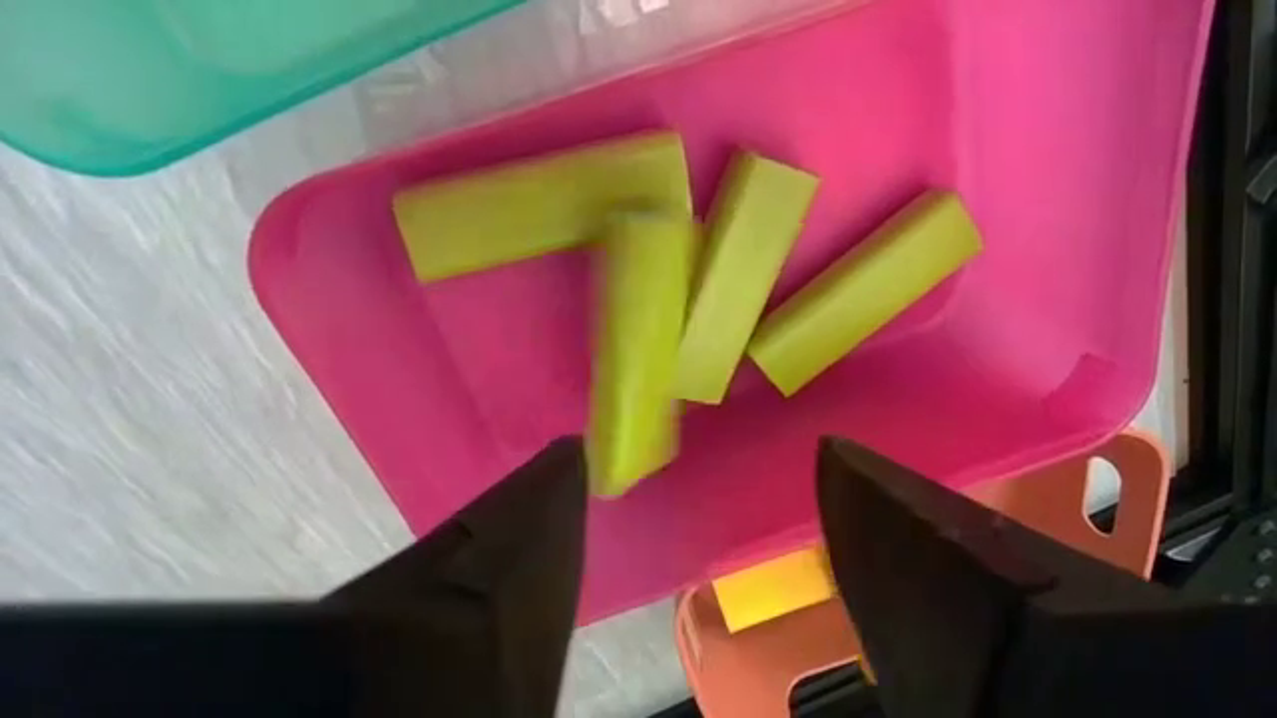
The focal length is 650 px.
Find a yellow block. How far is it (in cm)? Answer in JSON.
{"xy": [489, 218], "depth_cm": 16.8}
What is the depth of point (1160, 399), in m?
0.264
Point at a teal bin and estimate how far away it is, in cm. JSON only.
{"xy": [140, 78], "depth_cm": 15.7}
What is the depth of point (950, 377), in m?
0.207
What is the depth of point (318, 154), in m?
0.172
